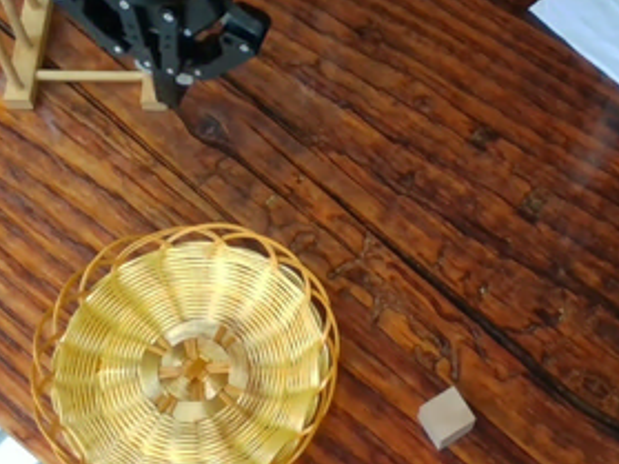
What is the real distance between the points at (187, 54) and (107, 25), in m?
0.048
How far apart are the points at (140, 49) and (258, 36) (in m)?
0.080
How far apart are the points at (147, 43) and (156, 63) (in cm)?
2.2
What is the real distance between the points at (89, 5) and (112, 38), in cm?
2.4
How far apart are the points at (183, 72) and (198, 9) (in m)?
0.063
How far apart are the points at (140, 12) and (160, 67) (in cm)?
5.6
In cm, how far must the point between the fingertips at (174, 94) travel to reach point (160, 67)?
3.6
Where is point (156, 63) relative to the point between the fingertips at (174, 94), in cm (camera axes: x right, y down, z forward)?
-0.1, -1.6, -4.5
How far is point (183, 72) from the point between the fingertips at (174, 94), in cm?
4.8
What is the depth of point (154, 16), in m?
0.576
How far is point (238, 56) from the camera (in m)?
0.583
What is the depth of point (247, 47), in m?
0.573
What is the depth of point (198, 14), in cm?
56.4
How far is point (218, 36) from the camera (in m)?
0.606
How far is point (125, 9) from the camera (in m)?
0.565
